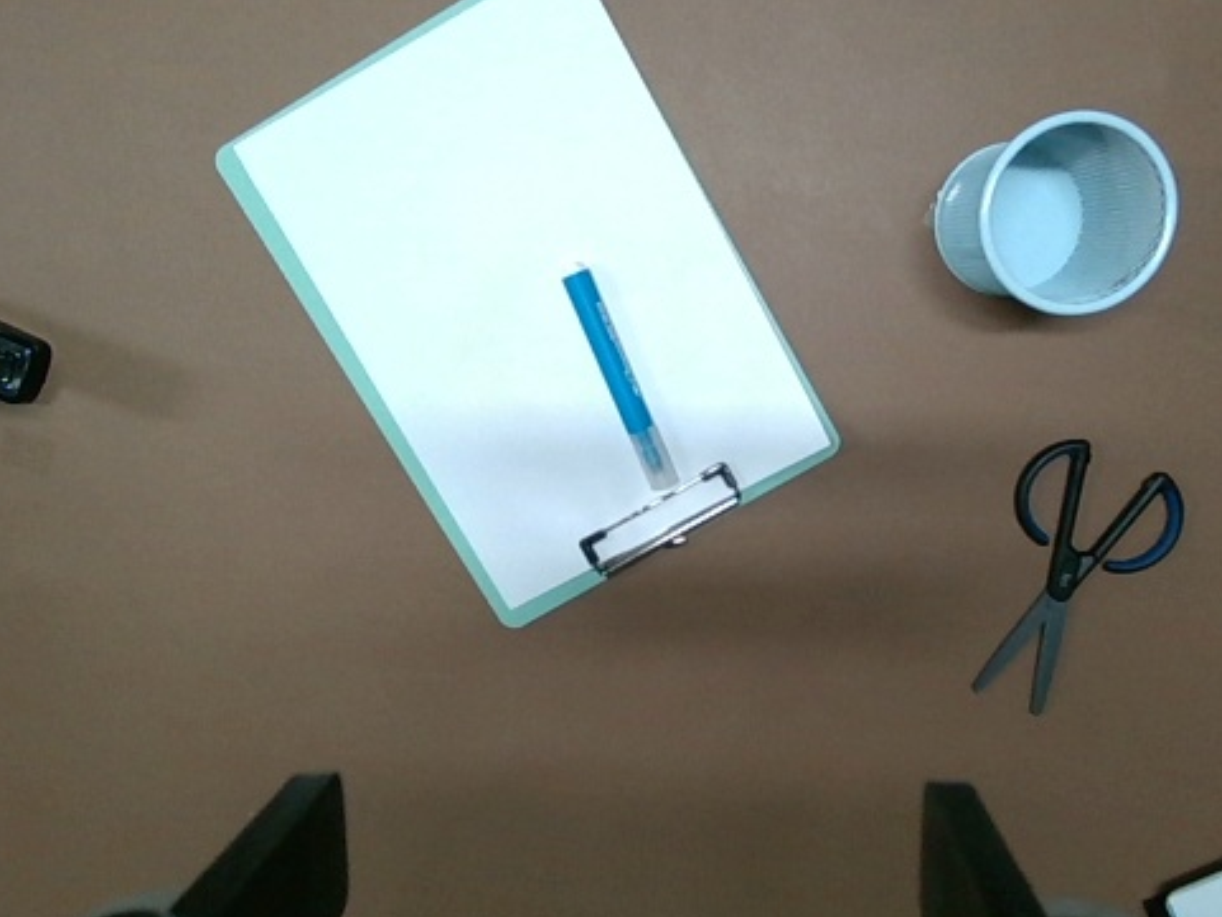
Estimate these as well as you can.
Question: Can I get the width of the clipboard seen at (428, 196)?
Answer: The real width of the clipboard seen at (428, 196) is roughly 221 millimetres.

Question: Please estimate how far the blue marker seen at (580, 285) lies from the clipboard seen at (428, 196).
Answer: The estimated distance from the clipboard seen at (428, 196) to the blue marker seen at (580, 285) is 96 millimetres.

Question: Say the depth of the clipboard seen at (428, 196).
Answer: Looking through the camera, the clipboard seen at (428, 196) is about 529 millimetres away.

